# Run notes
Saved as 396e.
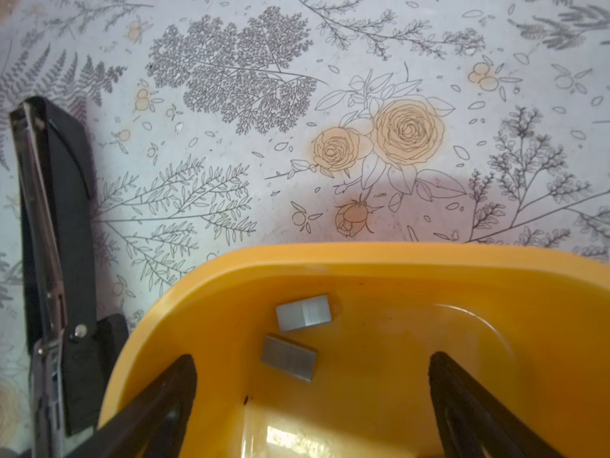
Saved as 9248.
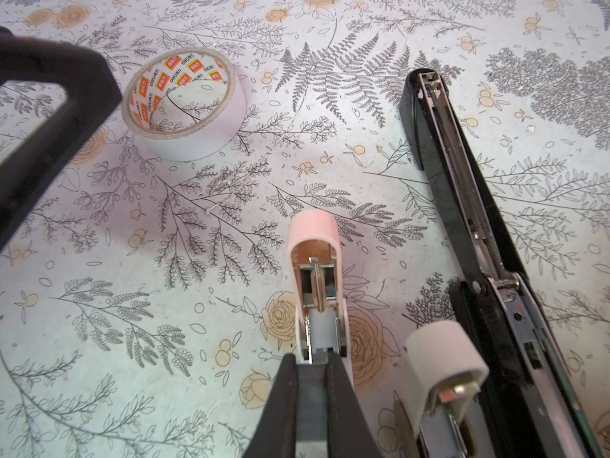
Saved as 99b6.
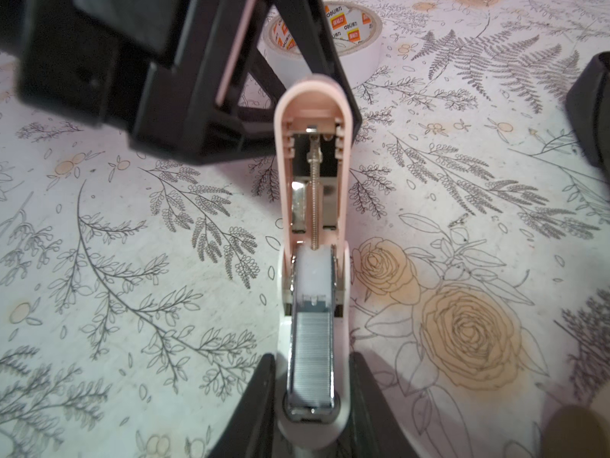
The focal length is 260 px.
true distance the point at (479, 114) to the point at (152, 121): 0.189 m
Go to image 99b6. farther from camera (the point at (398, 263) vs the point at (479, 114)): the point at (479, 114)
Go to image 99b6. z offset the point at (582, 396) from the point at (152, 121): 0.027 m
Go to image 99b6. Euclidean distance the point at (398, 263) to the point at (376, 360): 0.041 m
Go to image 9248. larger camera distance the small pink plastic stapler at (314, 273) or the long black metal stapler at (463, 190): the long black metal stapler
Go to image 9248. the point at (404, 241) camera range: 0.166 m
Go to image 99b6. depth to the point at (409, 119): 0.169 m
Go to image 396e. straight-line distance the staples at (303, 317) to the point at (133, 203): 0.130 m
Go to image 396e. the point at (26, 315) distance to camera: 0.135 m
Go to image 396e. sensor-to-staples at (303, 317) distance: 0.123 m
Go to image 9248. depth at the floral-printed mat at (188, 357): 0.156 m
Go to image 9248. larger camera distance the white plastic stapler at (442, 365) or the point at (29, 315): the point at (29, 315)
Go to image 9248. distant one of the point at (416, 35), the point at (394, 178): the point at (416, 35)
